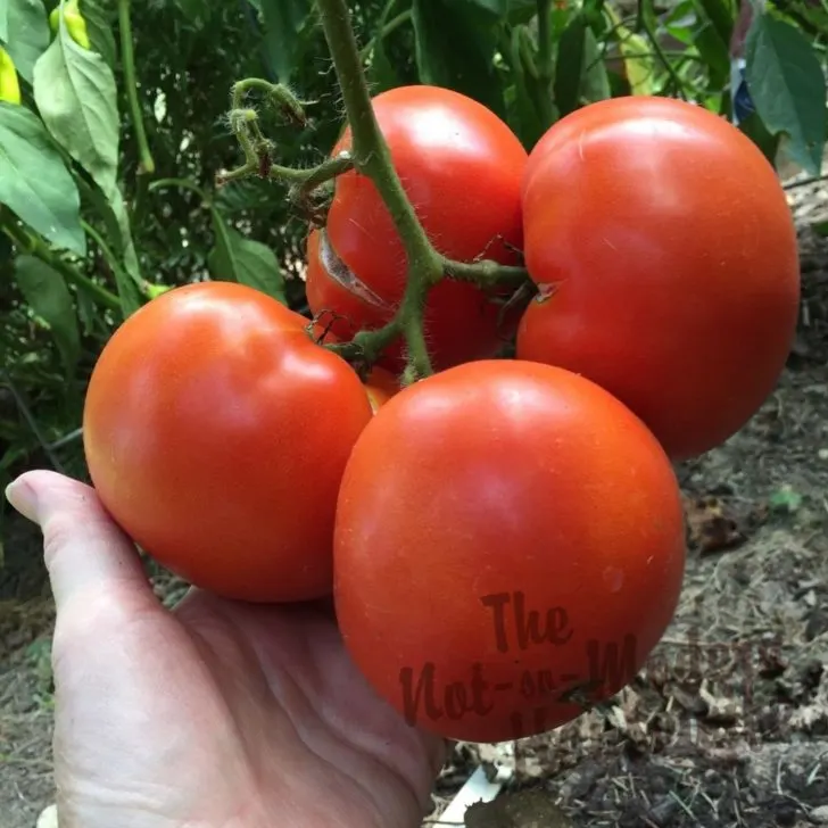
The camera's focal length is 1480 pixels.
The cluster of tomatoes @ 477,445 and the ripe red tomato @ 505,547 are 0.025 m apart.
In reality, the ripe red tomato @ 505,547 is 0.082 m wide.
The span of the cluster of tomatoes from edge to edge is 0.175 m.
